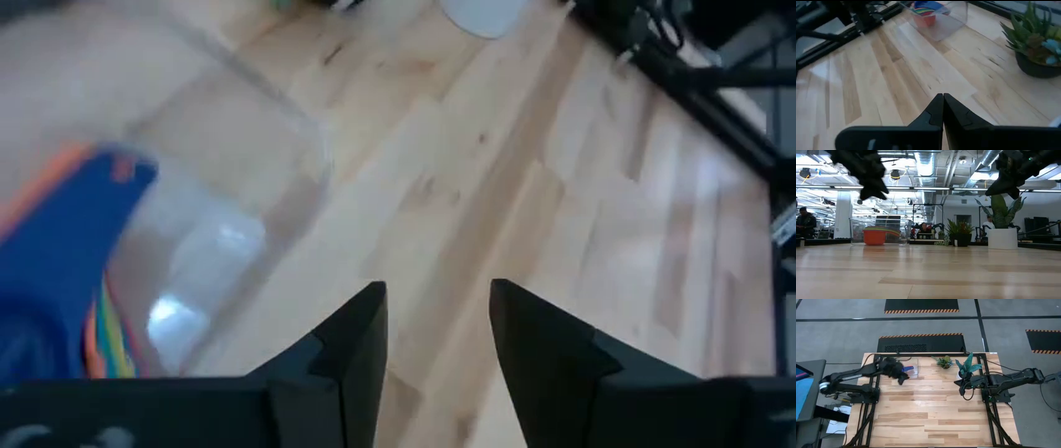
Operator: Current distance from fingertips to the measuring cups at pixel (60, 269)?
Robot: Roughly 157 mm
